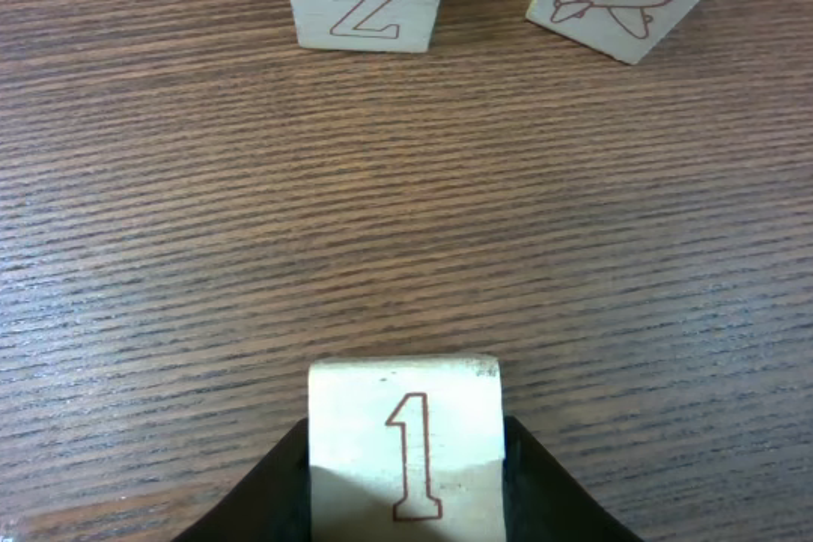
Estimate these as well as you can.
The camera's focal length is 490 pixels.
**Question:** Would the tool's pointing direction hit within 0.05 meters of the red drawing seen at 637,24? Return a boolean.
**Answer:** false

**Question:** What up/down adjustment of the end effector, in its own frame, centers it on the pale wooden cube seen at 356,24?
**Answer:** Go 0.074 meters up.

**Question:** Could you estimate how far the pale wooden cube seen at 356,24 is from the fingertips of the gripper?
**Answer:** It measures 0.089 meters.

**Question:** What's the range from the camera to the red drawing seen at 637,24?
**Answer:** Approximately 0.110 meters.

